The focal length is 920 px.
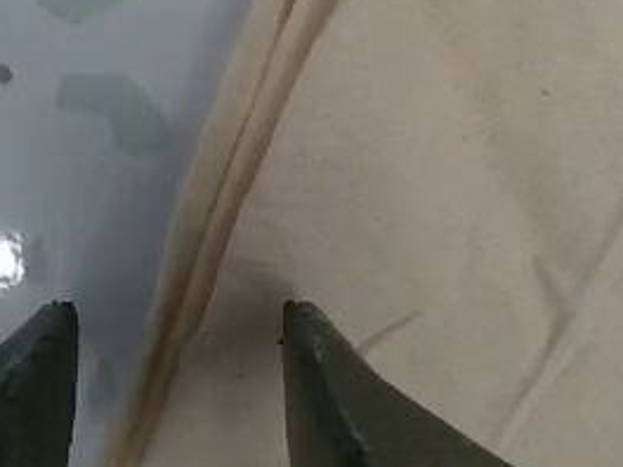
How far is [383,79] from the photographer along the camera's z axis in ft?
0.485

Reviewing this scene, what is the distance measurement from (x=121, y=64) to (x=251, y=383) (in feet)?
0.195

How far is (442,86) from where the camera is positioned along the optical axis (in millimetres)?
149

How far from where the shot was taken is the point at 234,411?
0.164 meters

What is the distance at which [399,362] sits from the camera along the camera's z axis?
0.536 ft

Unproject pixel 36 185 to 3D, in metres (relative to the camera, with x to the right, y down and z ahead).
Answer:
(-0.045, -0.008, 0.148)

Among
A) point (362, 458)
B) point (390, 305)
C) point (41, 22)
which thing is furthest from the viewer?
point (390, 305)

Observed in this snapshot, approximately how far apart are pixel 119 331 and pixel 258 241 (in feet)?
0.094

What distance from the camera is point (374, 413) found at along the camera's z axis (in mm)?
99

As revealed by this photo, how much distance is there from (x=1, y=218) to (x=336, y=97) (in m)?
0.059

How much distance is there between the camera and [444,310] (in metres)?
0.161

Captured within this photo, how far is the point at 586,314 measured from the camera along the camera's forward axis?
0.539 ft

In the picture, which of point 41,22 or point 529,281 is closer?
point 41,22

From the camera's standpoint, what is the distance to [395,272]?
0.518 feet

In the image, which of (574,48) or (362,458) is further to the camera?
(574,48)

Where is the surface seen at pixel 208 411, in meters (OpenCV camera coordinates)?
(-0.018, 0.031, 0.164)

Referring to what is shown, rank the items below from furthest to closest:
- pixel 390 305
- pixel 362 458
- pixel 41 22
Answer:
pixel 390 305 > pixel 41 22 > pixel 362 458

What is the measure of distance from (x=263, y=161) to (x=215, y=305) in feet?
0.087

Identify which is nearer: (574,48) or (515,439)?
(574,48)

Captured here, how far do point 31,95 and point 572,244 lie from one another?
9.3 centimetres

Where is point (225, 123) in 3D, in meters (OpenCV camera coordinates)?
(-0.014, -0.018, 0.147)

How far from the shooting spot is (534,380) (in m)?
0.167
